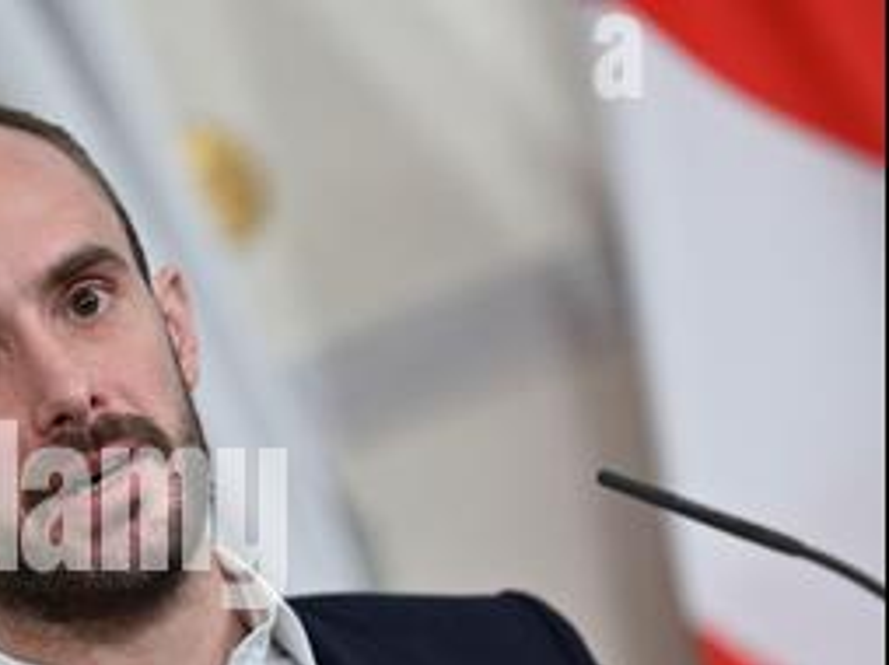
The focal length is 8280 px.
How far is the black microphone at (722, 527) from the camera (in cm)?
345.6
